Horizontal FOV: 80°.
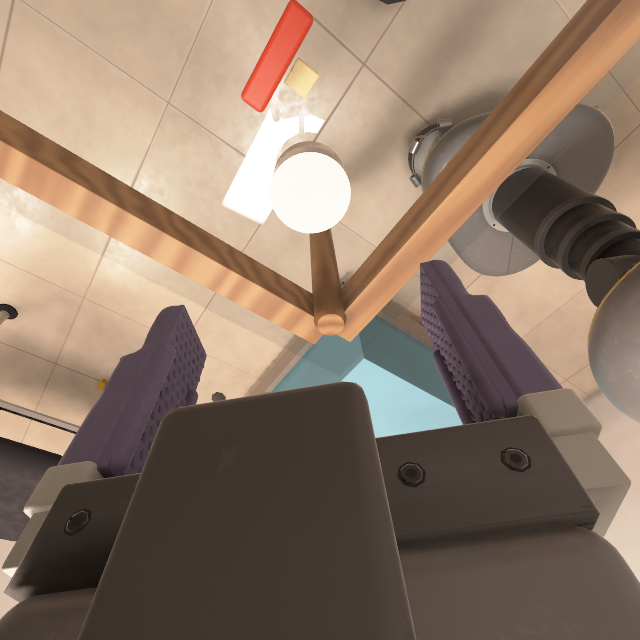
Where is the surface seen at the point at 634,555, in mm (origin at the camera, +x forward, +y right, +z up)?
(1477, 1231, -922)

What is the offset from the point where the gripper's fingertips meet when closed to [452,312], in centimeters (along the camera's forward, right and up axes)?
(-4.1, 4.7, -0.1)

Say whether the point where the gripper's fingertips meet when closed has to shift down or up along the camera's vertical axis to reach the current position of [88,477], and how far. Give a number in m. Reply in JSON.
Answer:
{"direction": "down", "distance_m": 0.040}

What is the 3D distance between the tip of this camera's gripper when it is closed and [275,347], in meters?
1.48

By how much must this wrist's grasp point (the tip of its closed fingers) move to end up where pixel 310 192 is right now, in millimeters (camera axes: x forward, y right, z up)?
(262, -5, 139)

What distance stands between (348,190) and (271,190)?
0.281 feet

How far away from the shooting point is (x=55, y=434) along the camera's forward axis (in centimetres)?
188.5

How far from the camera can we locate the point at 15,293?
1418 mm

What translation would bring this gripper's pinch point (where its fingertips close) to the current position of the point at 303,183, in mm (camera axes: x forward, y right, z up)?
(256, -12, 146)

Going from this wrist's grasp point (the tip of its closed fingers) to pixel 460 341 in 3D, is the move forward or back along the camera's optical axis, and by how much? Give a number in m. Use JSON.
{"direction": "back", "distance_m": 0.051}

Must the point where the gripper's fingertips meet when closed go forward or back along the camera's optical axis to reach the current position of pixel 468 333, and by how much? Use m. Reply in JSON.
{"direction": "back", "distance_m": 0.050}

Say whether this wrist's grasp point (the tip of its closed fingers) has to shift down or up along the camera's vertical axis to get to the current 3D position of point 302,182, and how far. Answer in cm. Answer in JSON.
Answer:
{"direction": "up", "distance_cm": 14.7}

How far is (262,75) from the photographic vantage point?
1.183 feet

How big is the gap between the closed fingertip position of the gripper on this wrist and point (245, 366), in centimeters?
156.9

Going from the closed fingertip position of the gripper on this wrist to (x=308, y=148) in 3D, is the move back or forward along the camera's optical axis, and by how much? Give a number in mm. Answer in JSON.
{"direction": "forward", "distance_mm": 268}

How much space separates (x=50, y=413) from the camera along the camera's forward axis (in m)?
1.80

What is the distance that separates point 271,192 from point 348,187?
0.281 ft

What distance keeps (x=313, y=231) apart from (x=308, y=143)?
99 millimetres

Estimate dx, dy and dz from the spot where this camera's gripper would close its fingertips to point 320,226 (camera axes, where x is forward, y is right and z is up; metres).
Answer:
(0.286, 0.006, 0.107)

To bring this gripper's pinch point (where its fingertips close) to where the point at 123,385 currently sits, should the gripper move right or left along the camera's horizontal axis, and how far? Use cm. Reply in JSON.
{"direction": "left", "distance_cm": 5.4}
